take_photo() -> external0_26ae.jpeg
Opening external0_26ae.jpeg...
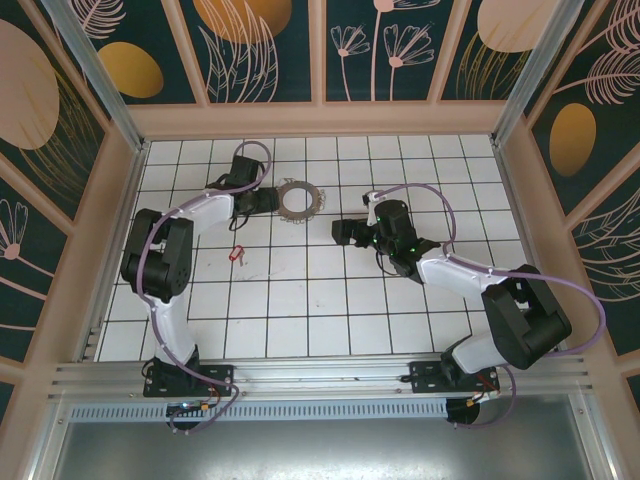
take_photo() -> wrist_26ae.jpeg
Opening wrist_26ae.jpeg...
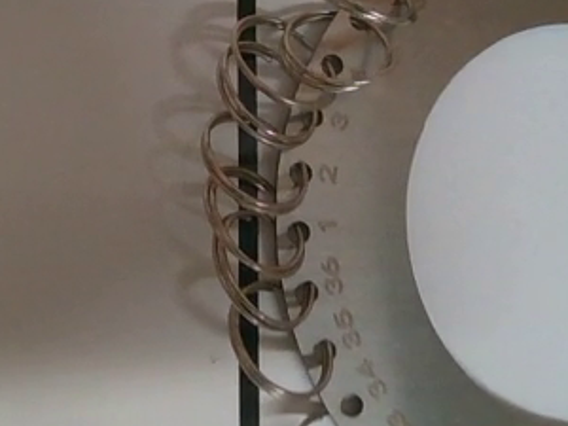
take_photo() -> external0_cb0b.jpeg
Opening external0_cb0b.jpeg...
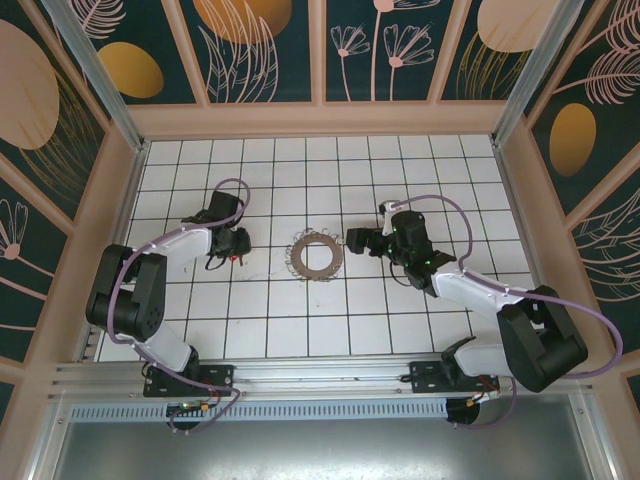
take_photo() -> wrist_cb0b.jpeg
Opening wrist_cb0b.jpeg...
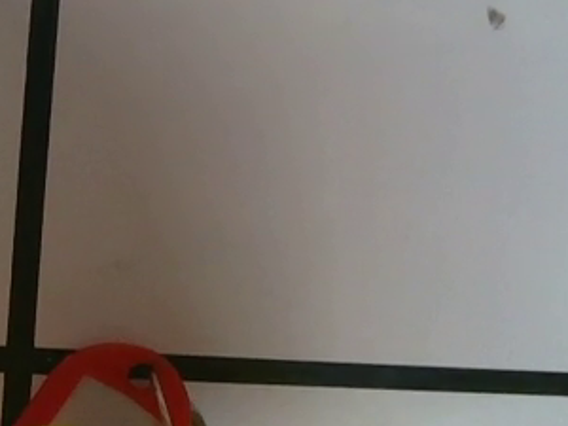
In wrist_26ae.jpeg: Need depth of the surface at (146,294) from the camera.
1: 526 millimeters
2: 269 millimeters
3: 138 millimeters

3

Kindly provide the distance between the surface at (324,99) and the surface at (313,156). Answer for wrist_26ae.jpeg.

12 millimeters

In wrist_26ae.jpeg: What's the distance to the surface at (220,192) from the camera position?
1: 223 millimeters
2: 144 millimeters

2

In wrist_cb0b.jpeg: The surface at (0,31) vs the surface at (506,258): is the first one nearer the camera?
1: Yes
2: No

1

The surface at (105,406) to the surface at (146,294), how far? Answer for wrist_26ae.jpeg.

22 millimeters

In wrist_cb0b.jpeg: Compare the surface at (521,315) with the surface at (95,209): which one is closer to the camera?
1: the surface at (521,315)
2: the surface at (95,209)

2

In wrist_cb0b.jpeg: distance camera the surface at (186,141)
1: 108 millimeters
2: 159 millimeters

1

